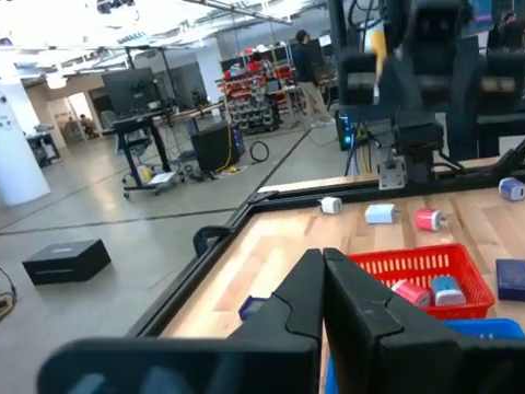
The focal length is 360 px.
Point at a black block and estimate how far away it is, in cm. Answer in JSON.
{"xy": [69, 262], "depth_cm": 256.7}
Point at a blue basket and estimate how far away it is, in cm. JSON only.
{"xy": [489, 328], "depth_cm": 29.4}
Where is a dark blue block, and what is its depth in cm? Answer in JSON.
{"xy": [513, 273], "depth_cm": 40.7}
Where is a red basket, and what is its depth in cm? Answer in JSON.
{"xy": [416, 264], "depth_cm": 43.2}
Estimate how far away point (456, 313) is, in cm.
32.2
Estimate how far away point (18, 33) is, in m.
4.59
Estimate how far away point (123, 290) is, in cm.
230.9
